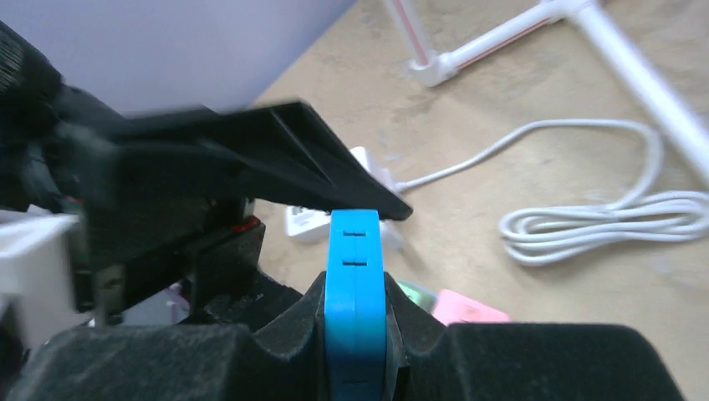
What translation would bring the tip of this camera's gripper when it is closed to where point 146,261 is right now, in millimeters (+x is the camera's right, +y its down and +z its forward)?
(-95, -1, 14)

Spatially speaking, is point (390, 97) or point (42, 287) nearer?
point (42, 287)

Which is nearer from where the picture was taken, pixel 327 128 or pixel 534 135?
pixel 327 128

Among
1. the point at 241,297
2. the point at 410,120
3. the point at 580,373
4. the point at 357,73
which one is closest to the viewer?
the point at 580,373

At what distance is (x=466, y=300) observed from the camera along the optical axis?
1.000 feet

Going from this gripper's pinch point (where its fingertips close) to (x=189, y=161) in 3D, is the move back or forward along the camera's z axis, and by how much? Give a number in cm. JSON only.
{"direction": "back", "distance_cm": 2.5}

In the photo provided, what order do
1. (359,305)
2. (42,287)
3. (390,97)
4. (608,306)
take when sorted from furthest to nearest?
(390,97), (608,306), (42,287), (359,305)

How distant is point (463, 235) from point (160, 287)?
1.042ft

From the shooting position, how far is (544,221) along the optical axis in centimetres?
35.3

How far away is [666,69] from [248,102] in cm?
65.5

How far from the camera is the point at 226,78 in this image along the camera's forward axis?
26.65 inches

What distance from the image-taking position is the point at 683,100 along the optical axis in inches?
14.21

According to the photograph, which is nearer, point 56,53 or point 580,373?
point 580,373

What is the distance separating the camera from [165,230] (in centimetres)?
16.0

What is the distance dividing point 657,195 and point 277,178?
1.155 feet

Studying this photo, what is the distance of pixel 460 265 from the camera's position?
403mm

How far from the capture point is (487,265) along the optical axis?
0.39m

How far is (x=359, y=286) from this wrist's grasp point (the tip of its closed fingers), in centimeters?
4.7

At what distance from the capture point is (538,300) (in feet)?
1.17

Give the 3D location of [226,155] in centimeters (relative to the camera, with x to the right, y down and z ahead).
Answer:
(-4.8, -1.8, 13.0)

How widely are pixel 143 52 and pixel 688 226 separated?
2.429 ft

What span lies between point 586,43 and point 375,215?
44.6cm

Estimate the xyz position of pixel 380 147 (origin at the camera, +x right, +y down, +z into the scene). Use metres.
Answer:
(0.028, -0.082, 0.515)

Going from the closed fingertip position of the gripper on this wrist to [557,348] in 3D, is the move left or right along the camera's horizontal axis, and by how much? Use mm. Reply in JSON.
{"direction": "right", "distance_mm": 20}

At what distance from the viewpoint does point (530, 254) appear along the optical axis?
342 mm

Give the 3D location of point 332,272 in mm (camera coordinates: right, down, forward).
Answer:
(-8, 20, 106)

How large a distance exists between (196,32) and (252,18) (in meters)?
0.10
